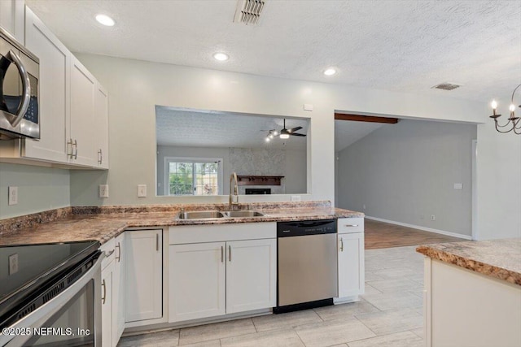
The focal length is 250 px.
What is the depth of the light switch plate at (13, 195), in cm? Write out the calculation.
Endpoints: (12, 186), (12, 205)
Physical span: about 12.9 cm
Apparent span = 205 - 186 = 19 px
Depth = focal length * physical span / apparent span = 250 * 12.9 / 19 = 169.7 cm
